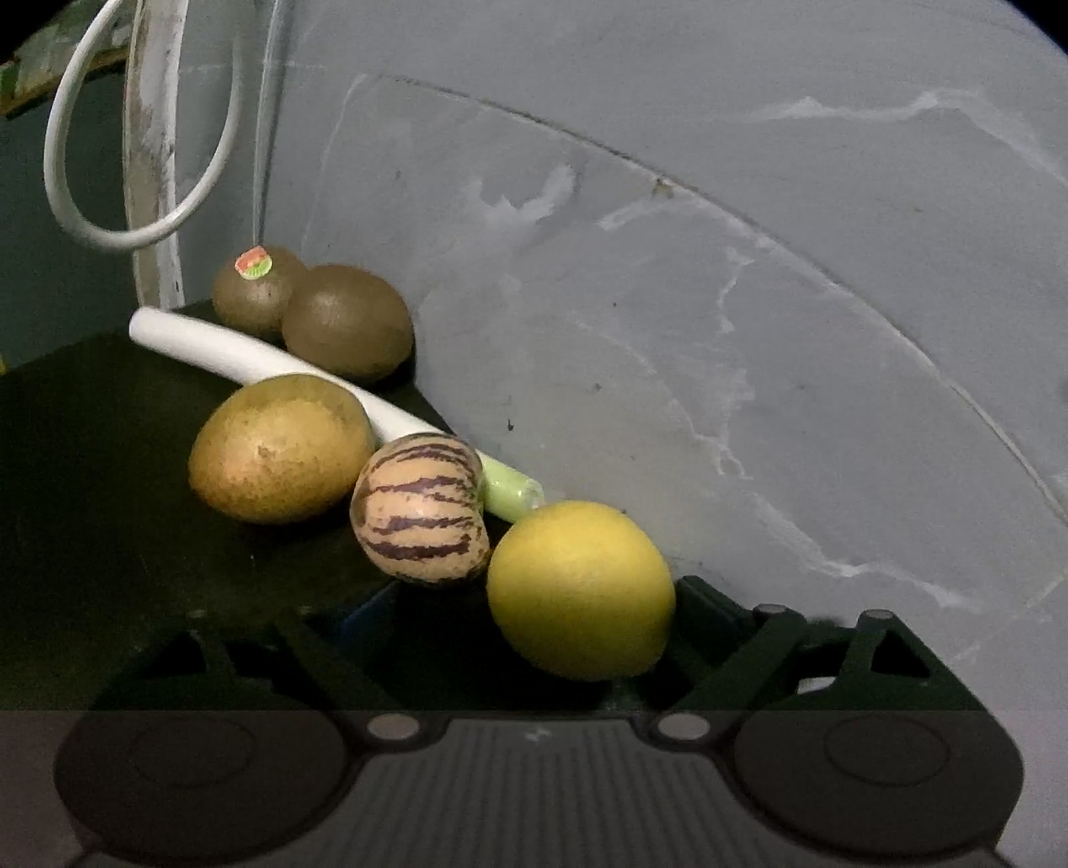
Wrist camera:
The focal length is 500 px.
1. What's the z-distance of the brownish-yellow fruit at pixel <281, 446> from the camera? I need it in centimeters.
About 14.0 centimeters.
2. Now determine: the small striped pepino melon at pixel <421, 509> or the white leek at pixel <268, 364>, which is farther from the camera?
The white leek.
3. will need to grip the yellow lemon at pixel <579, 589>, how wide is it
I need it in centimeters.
About 5.7 centimeters.
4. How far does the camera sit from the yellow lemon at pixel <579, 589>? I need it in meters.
About 0.132 meters.
